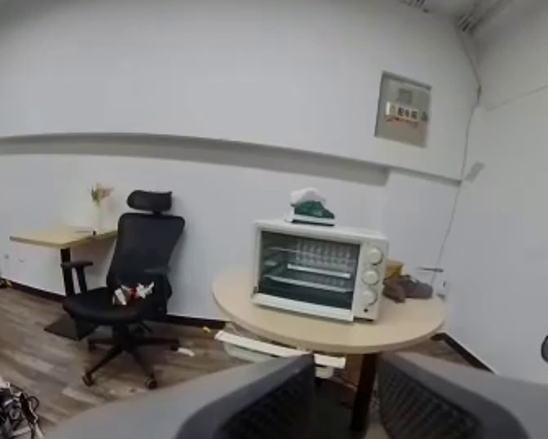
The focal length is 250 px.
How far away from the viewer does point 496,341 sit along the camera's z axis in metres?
1.102

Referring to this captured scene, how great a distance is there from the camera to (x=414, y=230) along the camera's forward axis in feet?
5.681

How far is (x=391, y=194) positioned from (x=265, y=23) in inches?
64.47

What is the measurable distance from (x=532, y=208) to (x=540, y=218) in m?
0.093

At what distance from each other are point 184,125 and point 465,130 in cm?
220.7

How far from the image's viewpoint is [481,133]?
1492 mm

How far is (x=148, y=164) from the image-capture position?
1911 millimetres

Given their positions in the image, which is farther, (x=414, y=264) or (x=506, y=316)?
(x=414, y=264)

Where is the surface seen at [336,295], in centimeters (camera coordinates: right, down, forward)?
(19.1, 24.4, 74.4)

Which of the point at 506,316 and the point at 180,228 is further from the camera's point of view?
the point at 180,228

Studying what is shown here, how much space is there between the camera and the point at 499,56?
1260 millimetres

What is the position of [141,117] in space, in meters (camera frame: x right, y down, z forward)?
(-0.998, -0.744, 1.768)

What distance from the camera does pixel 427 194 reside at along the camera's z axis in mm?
1702

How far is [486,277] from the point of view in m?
1.301

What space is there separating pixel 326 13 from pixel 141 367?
2738mm

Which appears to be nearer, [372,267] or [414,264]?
[372,267]

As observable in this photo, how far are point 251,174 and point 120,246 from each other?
1.073 meters

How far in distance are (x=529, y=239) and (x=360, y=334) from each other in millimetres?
1379

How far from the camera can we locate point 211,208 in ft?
6.222

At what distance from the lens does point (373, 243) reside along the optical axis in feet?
2.091

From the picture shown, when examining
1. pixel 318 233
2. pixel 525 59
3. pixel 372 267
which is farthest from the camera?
pixel 525 59

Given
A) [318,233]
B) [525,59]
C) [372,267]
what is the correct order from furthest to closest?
[525,59] > [318,233] > [372,267]

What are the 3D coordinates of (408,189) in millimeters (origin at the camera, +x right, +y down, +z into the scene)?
(1025, -254, 1718)
